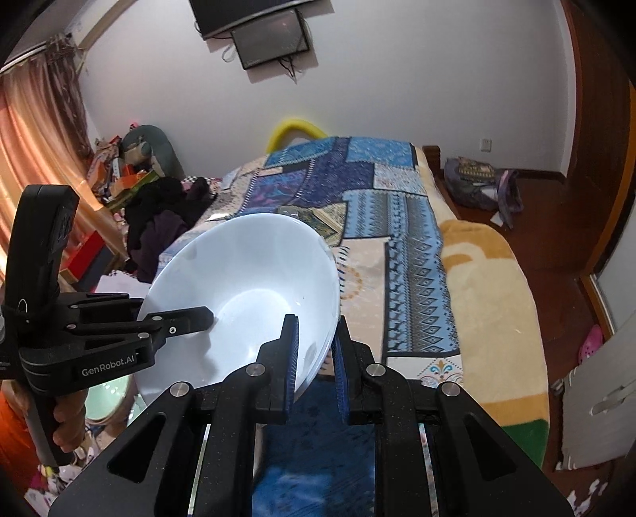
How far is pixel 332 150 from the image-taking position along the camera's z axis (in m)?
0.69

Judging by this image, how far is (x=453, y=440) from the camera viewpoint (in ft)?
0.15

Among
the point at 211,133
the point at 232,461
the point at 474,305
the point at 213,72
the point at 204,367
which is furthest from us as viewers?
the point at 211,133

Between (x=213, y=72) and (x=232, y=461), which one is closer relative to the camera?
(x=232, y=461)

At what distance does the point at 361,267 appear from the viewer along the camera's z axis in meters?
0.34

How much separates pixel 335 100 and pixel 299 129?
0.955ft

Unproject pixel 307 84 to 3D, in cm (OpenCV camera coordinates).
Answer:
(-2.4, -103.4, 113.8)

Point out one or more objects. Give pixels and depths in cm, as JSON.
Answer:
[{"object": "fluffy blanket", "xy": [489, 302], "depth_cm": 22.6}, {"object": "printed cloth cover", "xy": [396, 223], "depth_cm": 44.9}]

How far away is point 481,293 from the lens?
0.24 m

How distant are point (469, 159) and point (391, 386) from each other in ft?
5.29

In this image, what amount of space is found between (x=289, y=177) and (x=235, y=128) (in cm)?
98.9

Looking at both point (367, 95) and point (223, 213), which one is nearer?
point (223, 213)

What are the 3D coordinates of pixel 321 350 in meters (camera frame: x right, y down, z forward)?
(0.004, 0.036, 0.098)

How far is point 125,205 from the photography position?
1.30 m

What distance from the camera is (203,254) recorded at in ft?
0.58

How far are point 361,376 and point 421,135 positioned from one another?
1.60m

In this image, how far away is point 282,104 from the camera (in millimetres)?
1246

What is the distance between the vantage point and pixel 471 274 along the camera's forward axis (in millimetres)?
256
